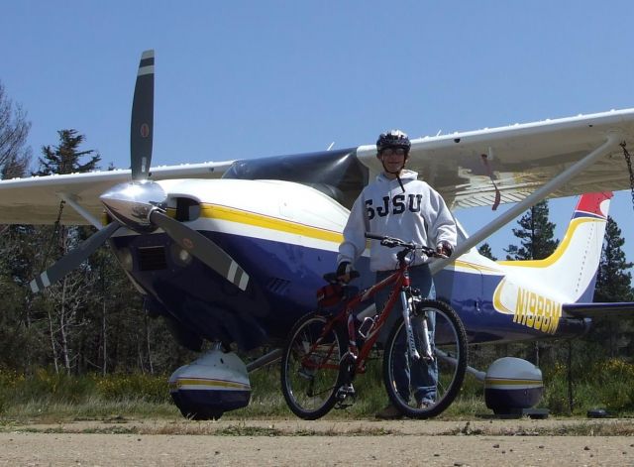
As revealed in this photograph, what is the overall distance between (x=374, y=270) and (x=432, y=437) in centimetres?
163

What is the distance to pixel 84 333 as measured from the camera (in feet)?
112

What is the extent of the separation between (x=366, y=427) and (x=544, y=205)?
148ft

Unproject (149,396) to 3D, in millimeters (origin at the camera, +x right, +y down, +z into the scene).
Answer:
(-2259, 2186, 13133)

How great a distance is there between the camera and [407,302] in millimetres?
5812

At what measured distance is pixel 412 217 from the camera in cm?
632

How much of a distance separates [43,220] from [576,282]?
285 inches

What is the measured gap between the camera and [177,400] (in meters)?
8.39

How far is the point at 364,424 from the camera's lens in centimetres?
723

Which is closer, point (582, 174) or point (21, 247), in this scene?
point (582, 174)

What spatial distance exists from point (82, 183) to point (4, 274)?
729 inches

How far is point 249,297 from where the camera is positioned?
785cm

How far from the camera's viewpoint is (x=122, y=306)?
36438 mm

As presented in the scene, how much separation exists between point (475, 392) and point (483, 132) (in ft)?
14.4

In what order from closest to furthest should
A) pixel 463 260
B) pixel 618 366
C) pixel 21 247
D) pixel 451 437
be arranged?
pixel 451 437 < pixel 463 260 < pixel 618 366 < pixel 21 247

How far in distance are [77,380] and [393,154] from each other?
7.61 m

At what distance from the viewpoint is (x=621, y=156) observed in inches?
394

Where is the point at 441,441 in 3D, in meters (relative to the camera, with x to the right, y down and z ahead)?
(0.58, 0.97, 4.54)

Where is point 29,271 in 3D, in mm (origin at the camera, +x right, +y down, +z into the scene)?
(-9074, 1187, 30781)

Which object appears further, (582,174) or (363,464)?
(582,174)

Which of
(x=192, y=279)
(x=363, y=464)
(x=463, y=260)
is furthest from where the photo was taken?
(x=463, y=260)

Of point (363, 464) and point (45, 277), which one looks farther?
point (45, 277)

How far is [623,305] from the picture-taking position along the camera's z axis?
416 inches
